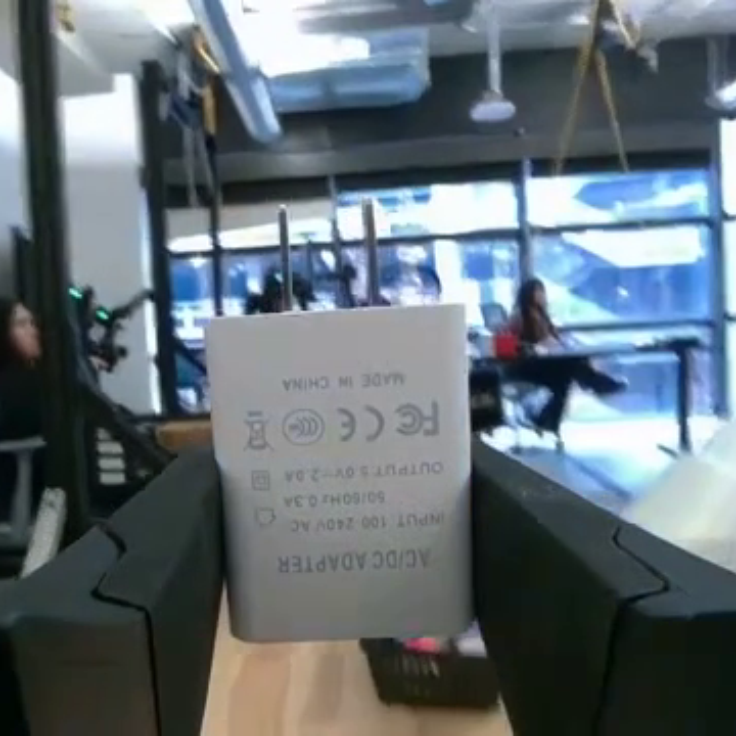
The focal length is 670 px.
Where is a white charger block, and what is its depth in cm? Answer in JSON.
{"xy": [340, 385], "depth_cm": 9.3}
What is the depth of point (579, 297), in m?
4.100
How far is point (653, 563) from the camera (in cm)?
6.4
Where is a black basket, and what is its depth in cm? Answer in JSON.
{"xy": [422, 677], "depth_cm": 47.6}
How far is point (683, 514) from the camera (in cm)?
55.2
